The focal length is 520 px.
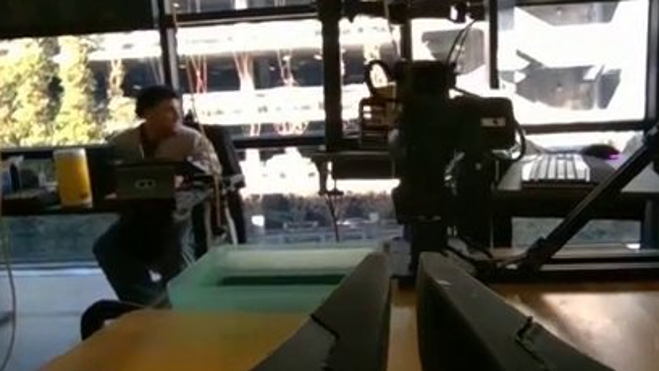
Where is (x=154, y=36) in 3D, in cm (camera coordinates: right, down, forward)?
(-108.0, -92.4, 328.5)

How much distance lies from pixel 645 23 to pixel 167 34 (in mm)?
2861

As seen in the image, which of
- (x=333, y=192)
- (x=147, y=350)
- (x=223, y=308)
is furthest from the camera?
(x=333, y=192)

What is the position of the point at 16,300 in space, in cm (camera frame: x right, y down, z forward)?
(-190.4, 70.6, 326.6)

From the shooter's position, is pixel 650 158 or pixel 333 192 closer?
pixel 650 158

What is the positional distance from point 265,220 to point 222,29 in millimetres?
1218

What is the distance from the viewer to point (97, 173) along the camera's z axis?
2.15 m

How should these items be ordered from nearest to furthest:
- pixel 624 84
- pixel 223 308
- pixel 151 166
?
pixel 223 308, pixel 151 166, pixel 624 84

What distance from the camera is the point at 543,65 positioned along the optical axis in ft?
10.09

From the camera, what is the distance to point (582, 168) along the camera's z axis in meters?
1.11

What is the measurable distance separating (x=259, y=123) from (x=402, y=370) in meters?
2.90

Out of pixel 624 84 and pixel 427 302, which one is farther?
pixel 624 84

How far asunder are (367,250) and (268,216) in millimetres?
2653

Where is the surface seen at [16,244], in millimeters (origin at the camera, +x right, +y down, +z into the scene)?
(-2025, 384, 3477)

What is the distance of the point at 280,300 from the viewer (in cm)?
63.6

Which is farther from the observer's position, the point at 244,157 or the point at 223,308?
the point at 244,157

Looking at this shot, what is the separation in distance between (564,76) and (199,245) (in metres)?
2.30

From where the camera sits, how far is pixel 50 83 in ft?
11.20

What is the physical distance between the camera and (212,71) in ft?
10.86

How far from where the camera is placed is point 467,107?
603mm

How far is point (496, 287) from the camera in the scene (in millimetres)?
737

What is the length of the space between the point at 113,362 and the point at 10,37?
11.629 feet

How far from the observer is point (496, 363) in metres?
0.06
